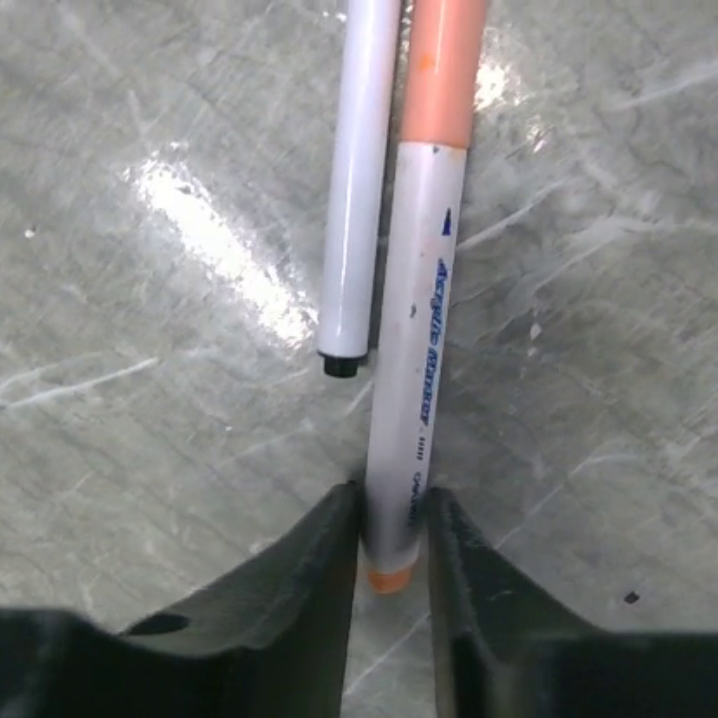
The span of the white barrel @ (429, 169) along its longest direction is 9 cm.
